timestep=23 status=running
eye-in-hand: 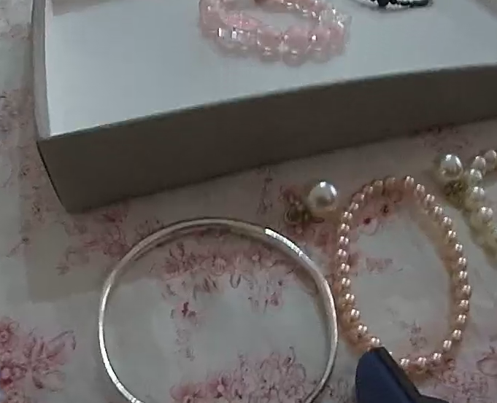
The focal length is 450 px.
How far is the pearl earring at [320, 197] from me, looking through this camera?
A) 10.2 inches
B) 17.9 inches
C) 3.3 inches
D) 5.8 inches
D

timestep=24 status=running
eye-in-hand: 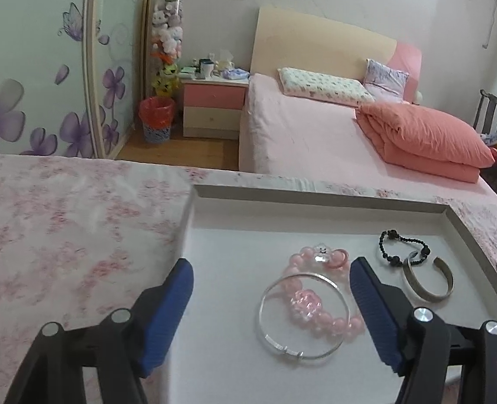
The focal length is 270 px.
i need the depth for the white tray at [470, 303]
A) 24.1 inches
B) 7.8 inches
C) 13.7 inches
B

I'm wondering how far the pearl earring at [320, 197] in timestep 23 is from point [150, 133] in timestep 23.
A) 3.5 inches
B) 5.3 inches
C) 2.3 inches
C

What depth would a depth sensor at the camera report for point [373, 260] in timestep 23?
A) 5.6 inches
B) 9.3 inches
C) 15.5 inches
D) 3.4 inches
A

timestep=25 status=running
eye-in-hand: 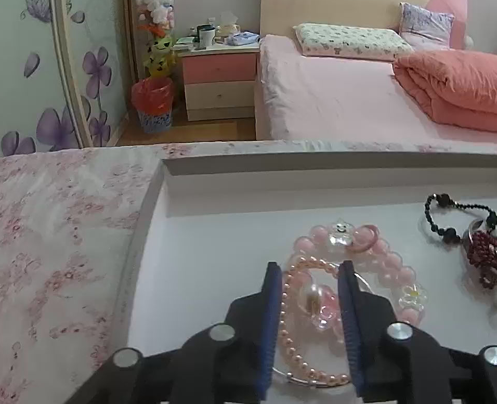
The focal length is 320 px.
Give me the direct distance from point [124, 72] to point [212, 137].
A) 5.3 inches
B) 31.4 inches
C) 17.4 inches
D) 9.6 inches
B

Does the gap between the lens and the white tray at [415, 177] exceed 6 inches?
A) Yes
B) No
A

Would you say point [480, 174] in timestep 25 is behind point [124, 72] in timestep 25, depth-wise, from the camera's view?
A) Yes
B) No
B

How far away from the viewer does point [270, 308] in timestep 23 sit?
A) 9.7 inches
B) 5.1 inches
B

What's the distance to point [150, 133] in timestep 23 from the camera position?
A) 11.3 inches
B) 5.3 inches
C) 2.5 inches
B

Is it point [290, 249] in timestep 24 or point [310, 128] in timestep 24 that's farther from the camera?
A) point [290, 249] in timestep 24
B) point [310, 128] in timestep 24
B

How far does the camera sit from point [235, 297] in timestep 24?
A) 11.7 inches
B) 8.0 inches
B

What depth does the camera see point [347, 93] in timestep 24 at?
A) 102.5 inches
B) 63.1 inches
B

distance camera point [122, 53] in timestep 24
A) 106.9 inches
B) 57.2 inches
B

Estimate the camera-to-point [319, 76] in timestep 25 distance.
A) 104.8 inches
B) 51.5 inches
B

